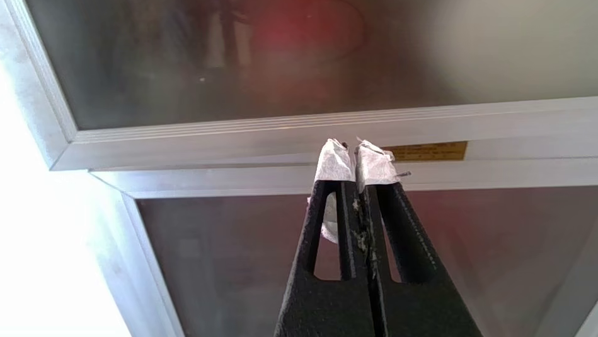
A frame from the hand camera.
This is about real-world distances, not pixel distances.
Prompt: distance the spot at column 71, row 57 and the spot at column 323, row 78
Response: approximately 20.0 cm

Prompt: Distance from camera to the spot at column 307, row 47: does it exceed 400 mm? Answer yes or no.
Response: no

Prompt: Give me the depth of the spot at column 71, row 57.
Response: approximately 32.6 cm

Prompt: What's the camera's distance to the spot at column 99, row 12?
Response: approximately 30.6 cm

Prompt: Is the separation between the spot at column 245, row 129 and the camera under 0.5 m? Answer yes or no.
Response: yes

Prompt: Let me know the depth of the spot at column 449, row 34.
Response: approximately 31.4 cm

